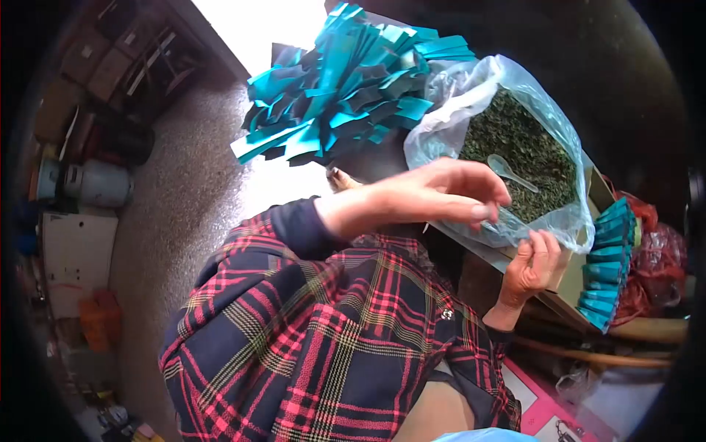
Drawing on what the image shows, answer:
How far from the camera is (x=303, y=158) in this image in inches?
12.57

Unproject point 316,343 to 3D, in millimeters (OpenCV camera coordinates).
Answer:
(-25, 72, 115)

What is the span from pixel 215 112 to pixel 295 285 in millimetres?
1449

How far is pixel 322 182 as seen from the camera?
3.237 feet

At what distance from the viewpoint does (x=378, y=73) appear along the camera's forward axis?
290 millimetres

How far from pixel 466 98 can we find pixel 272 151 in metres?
0.30

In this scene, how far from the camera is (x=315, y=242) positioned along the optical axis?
10.40 inches

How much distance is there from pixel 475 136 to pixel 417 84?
0.14m

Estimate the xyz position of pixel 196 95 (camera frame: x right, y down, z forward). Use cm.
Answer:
(-115.5, -87.8, 111.0)

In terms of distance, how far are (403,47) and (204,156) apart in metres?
1.22

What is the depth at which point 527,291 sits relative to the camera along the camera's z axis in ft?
0.76

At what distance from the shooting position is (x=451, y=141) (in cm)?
35.2

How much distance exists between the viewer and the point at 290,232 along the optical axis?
0.836ft

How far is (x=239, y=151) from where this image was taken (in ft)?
1.06

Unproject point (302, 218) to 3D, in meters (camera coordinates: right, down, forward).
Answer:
(-0.066, 0.000, 0.257)

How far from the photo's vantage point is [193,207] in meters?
1.07
